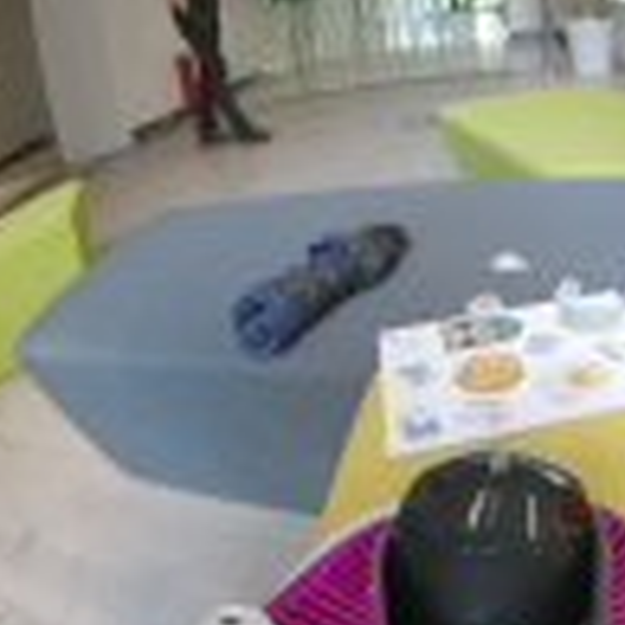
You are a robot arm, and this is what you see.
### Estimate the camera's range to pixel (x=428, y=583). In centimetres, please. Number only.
11.0

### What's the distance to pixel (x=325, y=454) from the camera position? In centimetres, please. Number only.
66.1

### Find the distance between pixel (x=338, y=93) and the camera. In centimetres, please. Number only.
429.0

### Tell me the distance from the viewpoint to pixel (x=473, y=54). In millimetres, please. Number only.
4680

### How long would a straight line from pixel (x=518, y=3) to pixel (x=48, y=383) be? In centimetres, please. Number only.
554.8

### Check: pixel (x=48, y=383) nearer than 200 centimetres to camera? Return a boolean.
true

